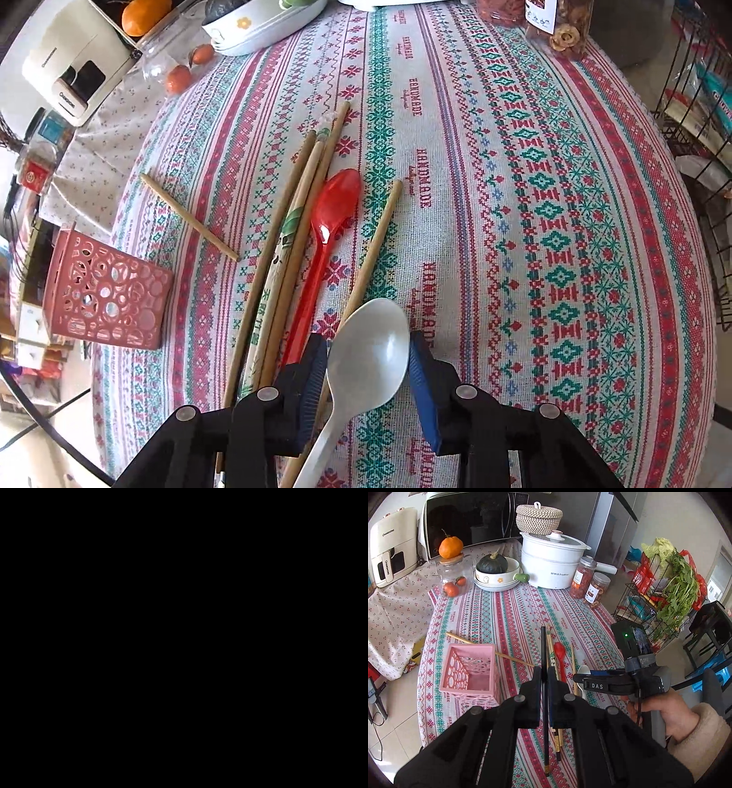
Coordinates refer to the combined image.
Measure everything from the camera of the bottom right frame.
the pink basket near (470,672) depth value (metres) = 0.24
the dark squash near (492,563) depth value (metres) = 0.37
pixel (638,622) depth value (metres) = 0.49
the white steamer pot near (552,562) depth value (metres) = 0.39
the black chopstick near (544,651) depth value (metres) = 0.14
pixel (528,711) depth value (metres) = 0.07
